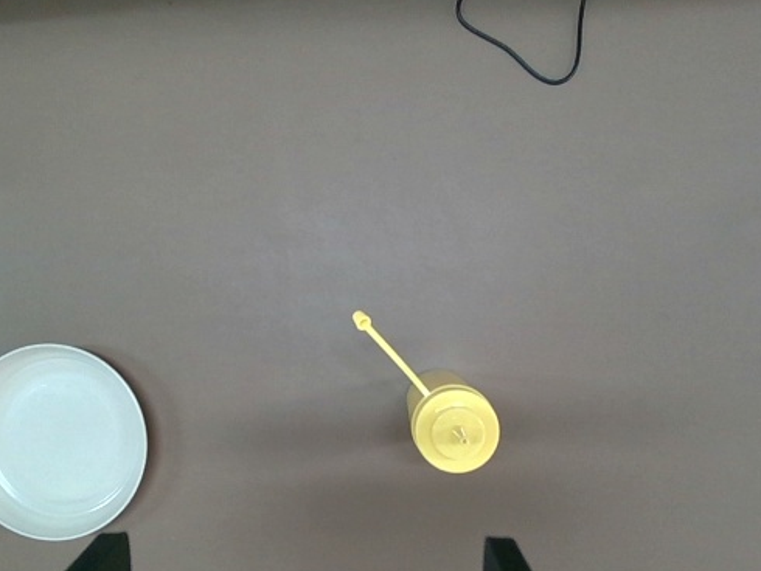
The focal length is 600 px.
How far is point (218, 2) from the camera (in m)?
0.600
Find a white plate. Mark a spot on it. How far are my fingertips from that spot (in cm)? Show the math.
Where the fingertips would meet: at (312, 551), depth ~ 16.4 cm
White plate: at (48, 435), depth ~ 61.4 cm
Ahead = object depth - fingertip depth = 61.4 - 16.4 = 45.0 cm
Right of the fingertips ~ -30.1 cm
Down from the fingertips ~ 4.5 cm
Straight-line distance = sqrt(ahead**2 + right**2 + down**2) = sqrt(45.0**2 + (-30.1)**2 + 4.5**2) = 54.3 cm
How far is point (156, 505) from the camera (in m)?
0.616
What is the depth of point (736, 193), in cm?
57.8
